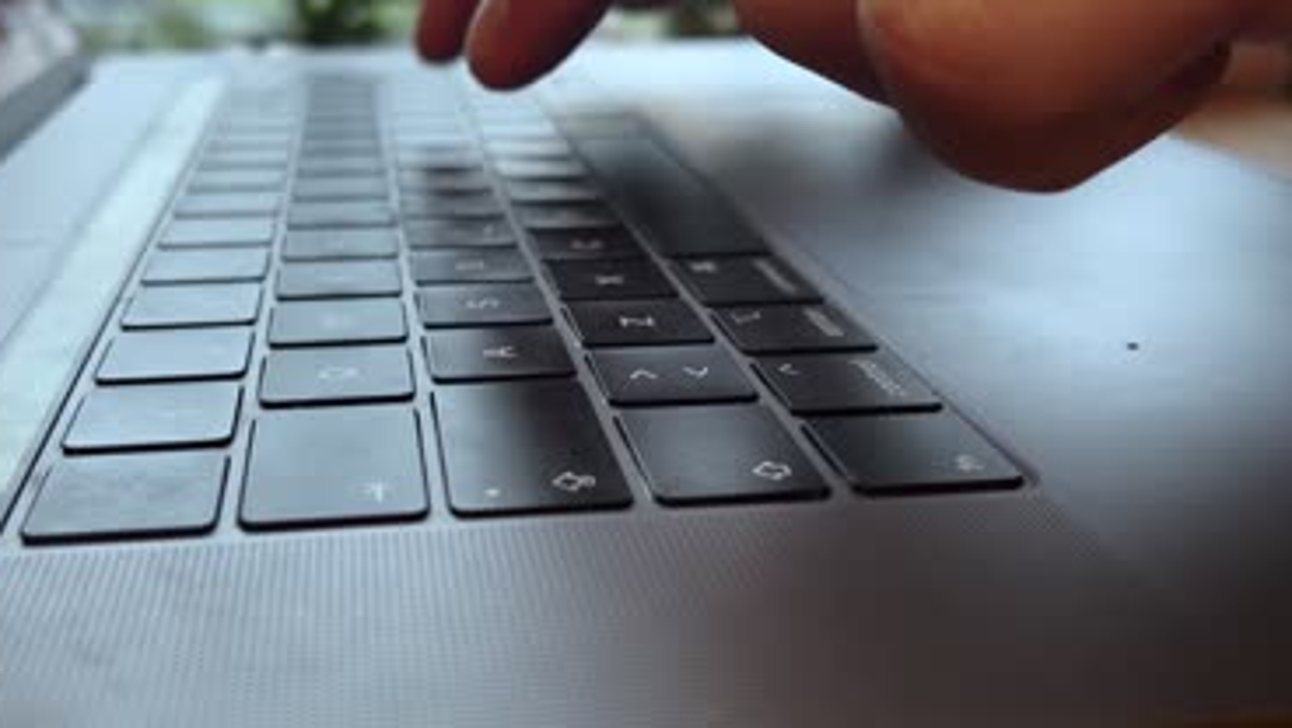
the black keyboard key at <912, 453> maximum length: 1.6 centimeters.
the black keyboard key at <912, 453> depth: 15.0 centimeters.
